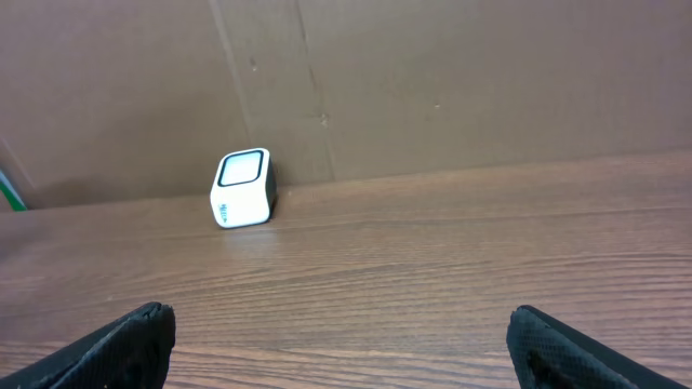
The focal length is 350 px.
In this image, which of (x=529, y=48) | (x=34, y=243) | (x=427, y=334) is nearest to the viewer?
(x=427, y=334)

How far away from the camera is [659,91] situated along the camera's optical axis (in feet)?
1.672

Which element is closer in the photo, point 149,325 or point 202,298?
point 149,325

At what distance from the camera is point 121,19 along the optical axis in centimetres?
60.7

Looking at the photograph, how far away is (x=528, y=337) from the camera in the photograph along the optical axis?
85mm

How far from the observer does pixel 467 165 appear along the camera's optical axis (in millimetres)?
613

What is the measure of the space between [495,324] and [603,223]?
0.214m

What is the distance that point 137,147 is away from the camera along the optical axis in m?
0.726

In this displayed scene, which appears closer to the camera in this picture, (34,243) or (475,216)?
(475,216)

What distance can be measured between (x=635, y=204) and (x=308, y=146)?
48.9 cm

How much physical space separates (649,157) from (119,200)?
1024 mm

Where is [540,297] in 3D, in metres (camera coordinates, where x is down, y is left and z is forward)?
(0.098, -0.185, 0.326)

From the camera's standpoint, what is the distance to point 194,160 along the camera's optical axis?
0.711 meters

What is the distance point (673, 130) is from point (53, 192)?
1241mm

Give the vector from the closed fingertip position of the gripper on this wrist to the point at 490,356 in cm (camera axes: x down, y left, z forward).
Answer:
(9.8, -12.0, 18.8)

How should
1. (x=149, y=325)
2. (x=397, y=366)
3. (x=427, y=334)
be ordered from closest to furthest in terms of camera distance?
(x=149, y=325) → (x=397, y=366) → (x=427, y=334)

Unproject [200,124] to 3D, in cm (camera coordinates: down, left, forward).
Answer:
(-13.1, 27.3, 67.1)

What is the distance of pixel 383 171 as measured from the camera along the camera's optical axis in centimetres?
64.5

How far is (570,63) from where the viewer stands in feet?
1.685

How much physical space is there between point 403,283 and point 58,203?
898 millimetres

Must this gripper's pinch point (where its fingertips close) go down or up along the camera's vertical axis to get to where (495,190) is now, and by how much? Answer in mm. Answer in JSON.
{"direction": "up", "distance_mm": 38}

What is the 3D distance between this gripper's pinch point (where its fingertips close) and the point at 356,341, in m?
0.246

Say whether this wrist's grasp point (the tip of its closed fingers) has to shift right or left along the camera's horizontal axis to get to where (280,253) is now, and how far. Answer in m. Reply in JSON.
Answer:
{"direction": "left", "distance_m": 0.084}

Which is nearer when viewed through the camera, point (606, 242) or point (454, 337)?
point (454, 337)

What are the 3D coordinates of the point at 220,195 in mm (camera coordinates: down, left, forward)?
(3, 192, 547)

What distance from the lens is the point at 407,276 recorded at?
387 millimetres

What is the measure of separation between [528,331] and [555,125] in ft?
1.884
